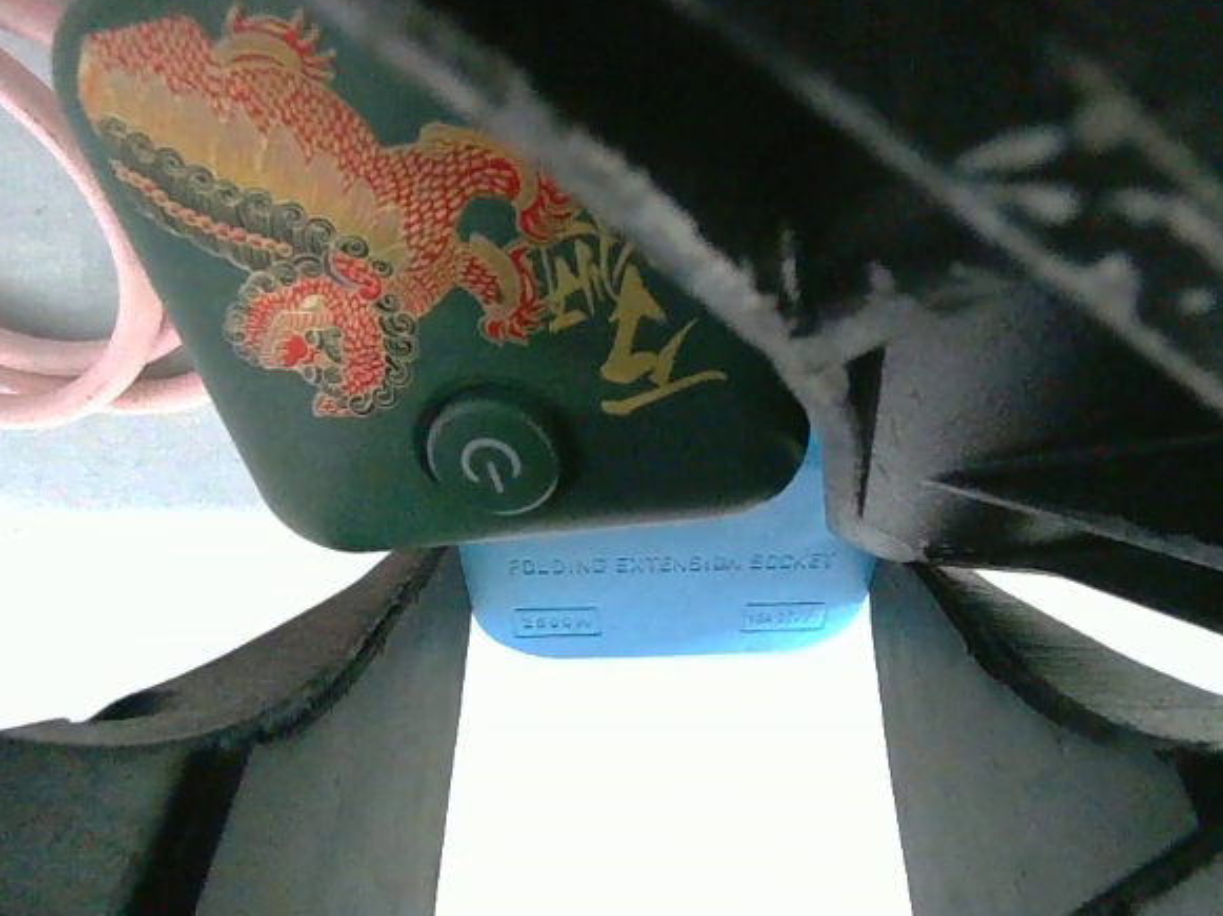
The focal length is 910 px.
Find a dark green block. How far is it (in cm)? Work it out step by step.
Position in the image: (388, 243)
Opposite edges: (56, 47), (622, 522)
Apparent size = sqrt((622 - 56)^2 + (522 - 47)^2) = 739 px
Real size ≈ 5.8 cm
Distance = focal length * real size / apparent size = 910 * 5.8 / 739 = 7.1 cm
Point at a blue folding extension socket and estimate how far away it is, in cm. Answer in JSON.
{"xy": [640, 584], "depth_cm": 13.6}
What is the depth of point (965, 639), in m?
0.092
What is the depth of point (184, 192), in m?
0.071
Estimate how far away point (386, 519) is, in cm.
8.7
